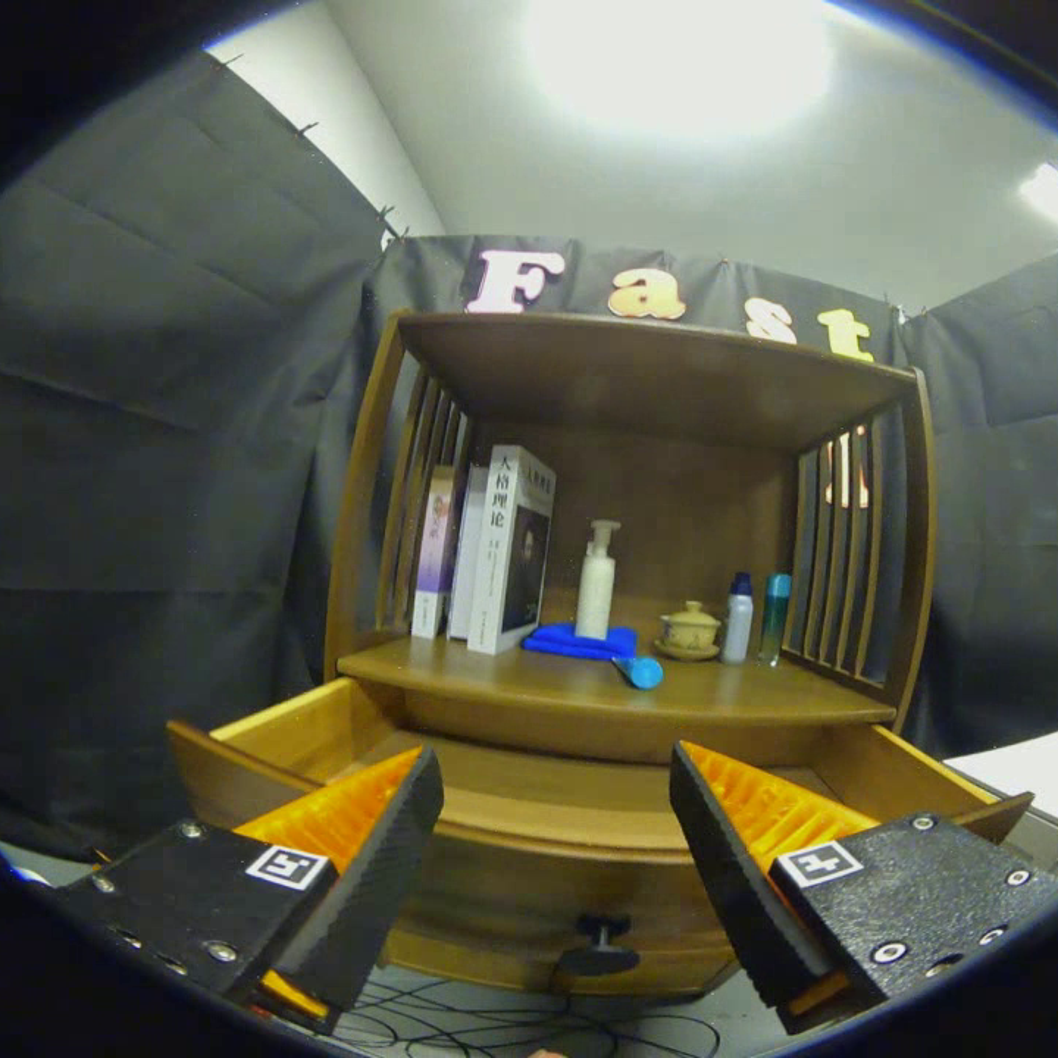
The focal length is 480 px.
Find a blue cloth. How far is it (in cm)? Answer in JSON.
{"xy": [548, 641], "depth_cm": 57.4}
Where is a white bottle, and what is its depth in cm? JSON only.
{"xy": [601, 567], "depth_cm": 61.0}
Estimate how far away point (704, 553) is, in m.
0.709
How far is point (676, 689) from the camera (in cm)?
43.9
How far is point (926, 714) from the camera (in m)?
0.923
